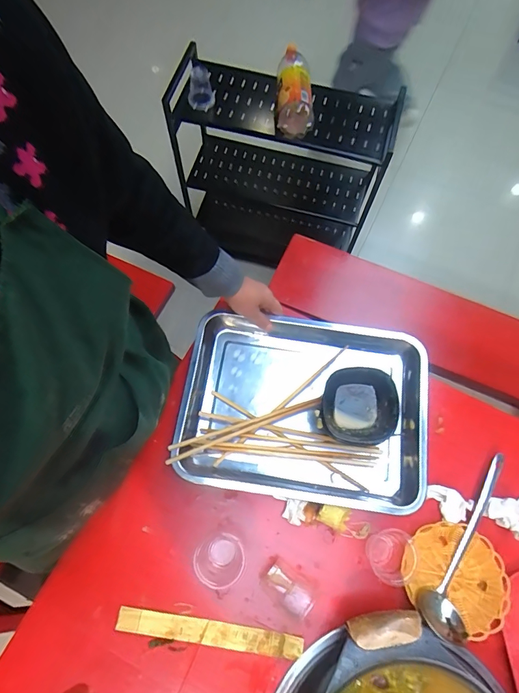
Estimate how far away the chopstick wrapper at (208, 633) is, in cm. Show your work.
Edges: (116, 617), (303, 648)
Actual span ≈ 27.0 cm
Span in pixels = √((303 - 116)² + (648 - 617)²) = 190 px
Focal length ≈ 390 px
Depth = focal length · actual span / span in pixels = 390 · 27.0 / 190 = 55.4 cm
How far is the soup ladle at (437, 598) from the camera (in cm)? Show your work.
Edges: (497, 453), (458, 644)
Actual span ≈ 28.4 cm
Span in pixels = √((497 - 458)² + (644 - 453)²) = 195 px
Depth = focal length · actual span / span in pixels = 390 · 28.4 / 195 = 56.8 cm
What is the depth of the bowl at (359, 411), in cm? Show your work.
Edges: (320, 406), (399, 406)
Actual span ≈ 12.3 cm
Span in pixels = 399 - 320 = 79 px
Depth = focal length · actual span / span in pixels = 390 · 12.3 / 79 = 60.7 cm
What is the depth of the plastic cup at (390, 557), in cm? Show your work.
Edges: (391, 528), (391, 586)
Actual span ≈ 8.4 cm
Span in pixels = 586 - 528 = 58 px
Depth = focal length · actual span / span in pixels = 390 · 8.4 / 58 = 56.5 cm
